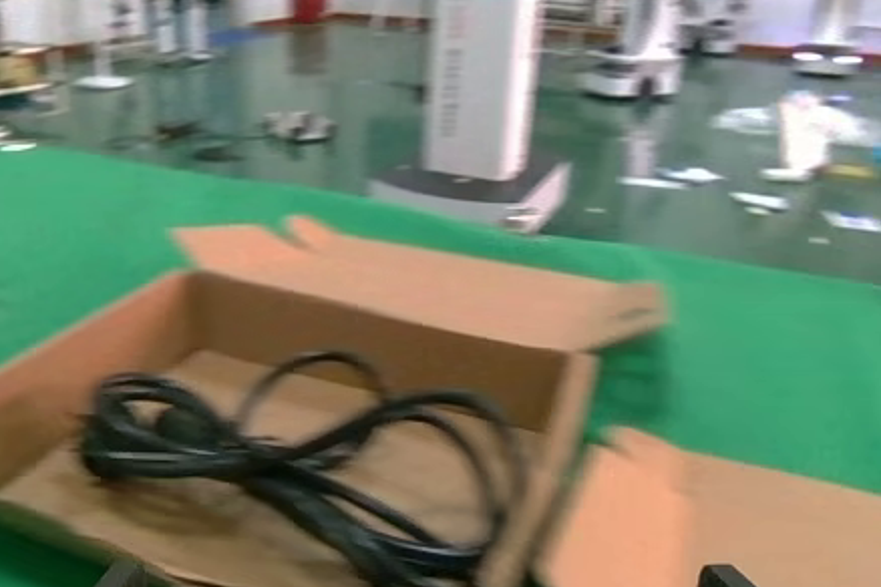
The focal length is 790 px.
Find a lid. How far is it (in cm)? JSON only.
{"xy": [471, 296], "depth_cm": 55.6}
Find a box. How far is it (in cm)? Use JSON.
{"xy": [507, 332], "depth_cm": 45.2}
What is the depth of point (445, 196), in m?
2.428
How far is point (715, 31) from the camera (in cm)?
634.4
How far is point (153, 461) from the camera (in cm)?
33.8
